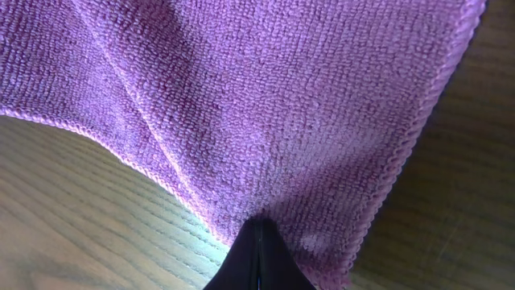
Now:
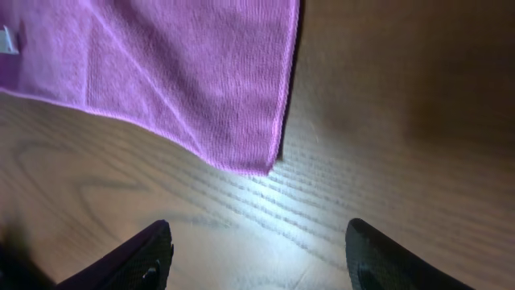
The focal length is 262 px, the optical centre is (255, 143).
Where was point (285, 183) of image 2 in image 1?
out of view
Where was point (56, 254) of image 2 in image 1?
out of view
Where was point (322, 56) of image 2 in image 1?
out of view
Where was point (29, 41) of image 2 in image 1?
out of view
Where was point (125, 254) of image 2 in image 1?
on the gripper
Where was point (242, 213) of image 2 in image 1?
out of view
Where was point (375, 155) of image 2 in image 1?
out of view
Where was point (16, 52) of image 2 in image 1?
out of view
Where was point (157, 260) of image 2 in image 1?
on the gripper
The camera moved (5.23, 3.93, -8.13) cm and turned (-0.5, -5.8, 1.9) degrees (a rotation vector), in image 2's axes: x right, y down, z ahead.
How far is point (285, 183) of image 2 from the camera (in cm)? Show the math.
In image 1: out of view, so can't triangulate
Estimated depth ≈ 15.8 cm
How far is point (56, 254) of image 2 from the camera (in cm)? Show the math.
In image 1: out of view, so can't triangulate
Estimated depth ≈ 30.8 cm
